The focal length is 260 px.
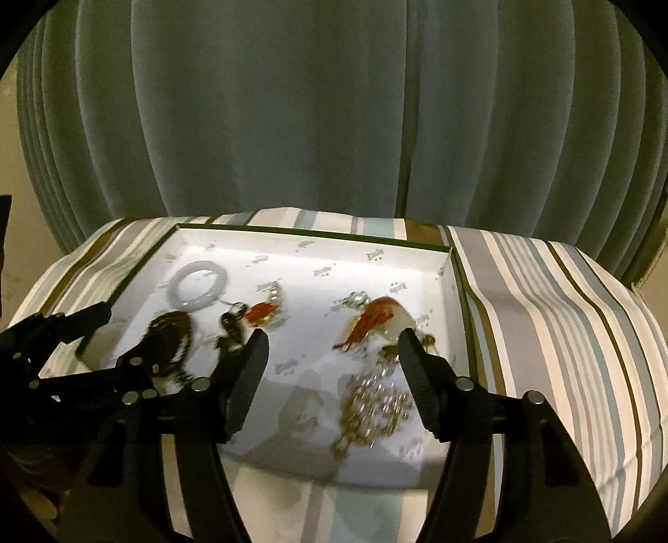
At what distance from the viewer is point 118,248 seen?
1.052ft

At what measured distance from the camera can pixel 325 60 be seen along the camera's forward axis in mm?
368

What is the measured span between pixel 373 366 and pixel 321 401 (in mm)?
45

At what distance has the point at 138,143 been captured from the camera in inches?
19.01

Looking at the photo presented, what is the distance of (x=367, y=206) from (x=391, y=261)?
35.2cm

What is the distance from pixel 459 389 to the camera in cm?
7.0

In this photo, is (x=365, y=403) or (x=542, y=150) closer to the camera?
(x=365, y=403)

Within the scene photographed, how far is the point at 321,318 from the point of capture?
0.701 ft

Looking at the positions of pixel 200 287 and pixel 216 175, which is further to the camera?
pixel 216 175

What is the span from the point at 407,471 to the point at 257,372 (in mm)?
116

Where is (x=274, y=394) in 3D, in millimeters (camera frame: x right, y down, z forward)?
(-45, 88, 161)

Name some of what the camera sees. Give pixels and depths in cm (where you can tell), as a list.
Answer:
- silver chain [372, 407]
- white tray [443, 267]: 24.6 cm
- striped table [543, 301]: 23.4 cm

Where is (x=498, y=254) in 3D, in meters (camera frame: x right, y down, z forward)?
(0.225, -0.020, 0.309)

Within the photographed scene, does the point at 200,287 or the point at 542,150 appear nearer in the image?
the point at 200,287

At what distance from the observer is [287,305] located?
0.740 feet

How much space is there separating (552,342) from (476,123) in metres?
0.458

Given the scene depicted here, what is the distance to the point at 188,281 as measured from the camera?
0.246 m

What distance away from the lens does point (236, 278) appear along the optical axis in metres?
0.252
